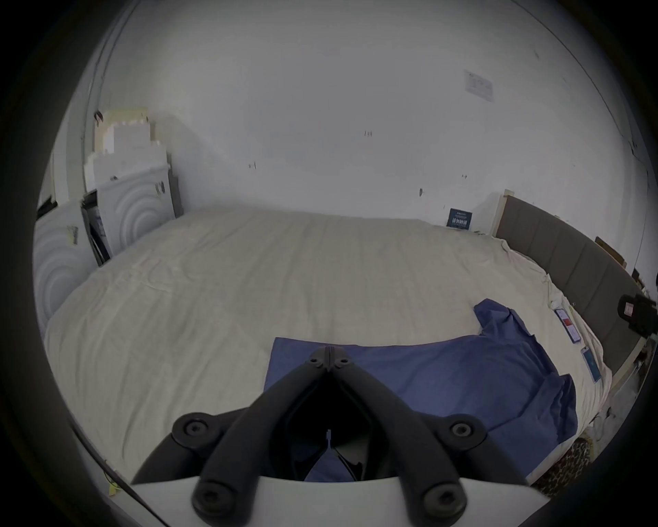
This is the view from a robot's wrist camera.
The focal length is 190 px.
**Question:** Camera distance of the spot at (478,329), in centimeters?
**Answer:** 35.8 cm

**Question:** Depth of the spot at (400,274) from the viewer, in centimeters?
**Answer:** 53.9 cm

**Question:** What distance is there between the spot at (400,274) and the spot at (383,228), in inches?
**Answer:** 15.5 in

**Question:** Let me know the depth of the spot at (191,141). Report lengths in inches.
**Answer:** 35.1 in

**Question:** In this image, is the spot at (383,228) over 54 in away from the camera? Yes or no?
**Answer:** no

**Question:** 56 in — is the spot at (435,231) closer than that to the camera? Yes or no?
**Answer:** yes

